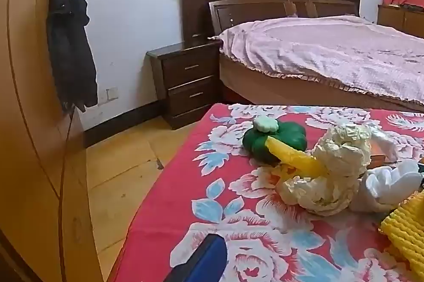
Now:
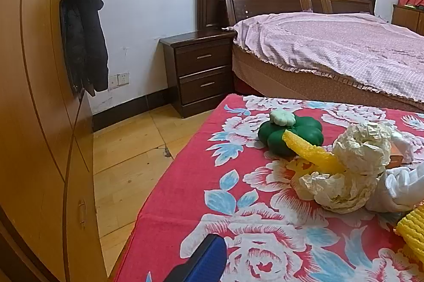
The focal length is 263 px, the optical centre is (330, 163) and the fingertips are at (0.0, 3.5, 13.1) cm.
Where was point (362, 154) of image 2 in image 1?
[341, 155]
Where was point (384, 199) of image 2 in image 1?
[368, 199]
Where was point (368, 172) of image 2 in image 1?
[349, 173]
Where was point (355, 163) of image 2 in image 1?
[336, 165]
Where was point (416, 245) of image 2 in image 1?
[402, 243]
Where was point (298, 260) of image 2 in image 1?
[284, 264]
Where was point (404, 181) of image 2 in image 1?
[386, 181]
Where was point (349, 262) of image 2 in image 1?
[335, 264]
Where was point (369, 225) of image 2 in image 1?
[354, 226]
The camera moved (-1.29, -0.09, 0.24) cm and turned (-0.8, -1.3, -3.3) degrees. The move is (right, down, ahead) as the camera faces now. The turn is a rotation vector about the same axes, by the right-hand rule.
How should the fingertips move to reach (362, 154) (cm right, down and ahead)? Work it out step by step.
Match in image 1: (341, 155)
Lens distortion: small
Corrected for the turn = (341, 155) rotated by (0.8, 1.3, 3.3) degrees = (348, 152)
Parallax in x = 348 - 362 = -14 px
Pixels from centre = 348 - 330 = 18 px
Depth = (focal length * move right - pixels from centre * move ahead) / parallax = (263 * (-1.29) - 18 * 0.24) / (-14) = (-339.27 - 4.32) / (-14) = -343.59 / (-14) = 24.5 cm
Right of the camera = (x - centre x) * depth / focal length = (362 - 330) * 24.5 / 263 = 3.0 cm
Down from the camera = (y - centre y) * depth / focal length = (154 - 163) * 24.5 / 263 = -0.8 cm
From the fingertips = (right, down, depth) - fingertips = (3.0, -0.8, 24.5) - (0.0, 3.5, 13.1) = (3.0, -4.3, 11.4) cm
Between the fingers? no
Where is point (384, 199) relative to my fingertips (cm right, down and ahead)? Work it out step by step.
Match in image 1: (368, 199)
Lens distortion: too large to triangulate
Estimated depth ≈ 26.2 cm
Right of the camera = (x - centre x) * depth / focal length = (384 - 330) * 26.2 / 263 = 5.4 cm
Down from the camera = (y - centre y) * depth / focal length = (199 - 163) * 26.2 / 263 = 3.6 cm
From the fingertips = (right, down, depth) - fingertips = (5.4, 3.6, 26.2) - (0.0, 3.5, 13.1) = (5.4, 0.1, 13.1) cm
Between the fingers? no
